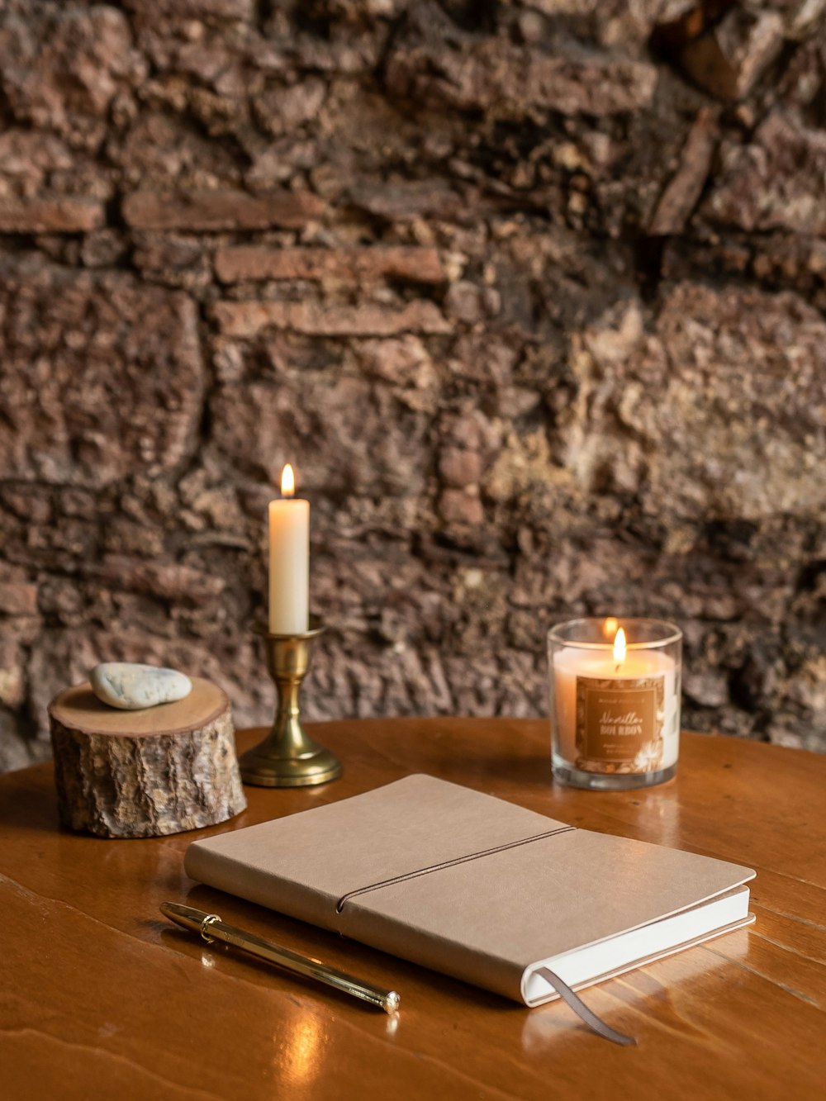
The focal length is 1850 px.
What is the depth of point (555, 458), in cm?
124.0
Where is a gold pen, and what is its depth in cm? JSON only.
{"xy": [277, 955], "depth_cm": 72.8}
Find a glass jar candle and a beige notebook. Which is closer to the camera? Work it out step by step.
Glass jar candle: at (614, 701), depth ≈ 91.0 cm
Beige notebook: at (476, 885), depth ≈ 75.3 cm
Depths: 75.3 < 91.0
Closer to the camera: beige notebook
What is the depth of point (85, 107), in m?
1.179
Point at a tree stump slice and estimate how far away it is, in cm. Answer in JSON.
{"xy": [145, 763], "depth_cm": 85.0}
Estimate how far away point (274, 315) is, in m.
1.209
